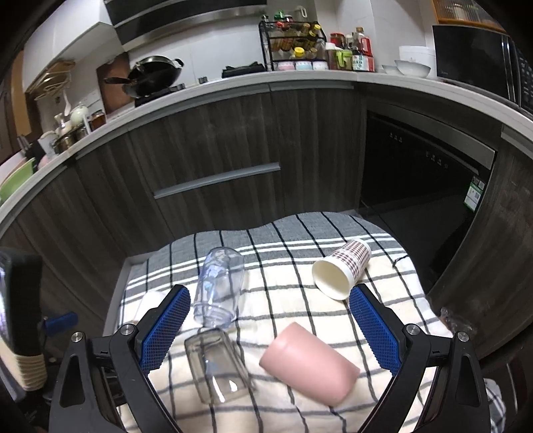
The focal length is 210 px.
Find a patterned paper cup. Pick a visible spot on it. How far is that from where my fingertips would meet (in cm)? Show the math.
Where the fingertips would meet: pixel (271, 285), depth ≈ 12.9 cm
Patterned paper cup: pixel (343, 270), depth ≈ 26.6 cm
Ahead = object depth − fingertip depth = 26.6 − 12.9 = 13.7 cm
Right of the fingertips ≈ 10.0 cm
Down from the fingertips ≈ 2.0 cm
Distance = √(ahead² + right² + down²) = √(13.7² + 10.0² + 2.0²) = 17.1 cm
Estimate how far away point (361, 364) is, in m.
0.215
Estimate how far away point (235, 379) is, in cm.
22.5
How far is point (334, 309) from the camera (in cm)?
29.1
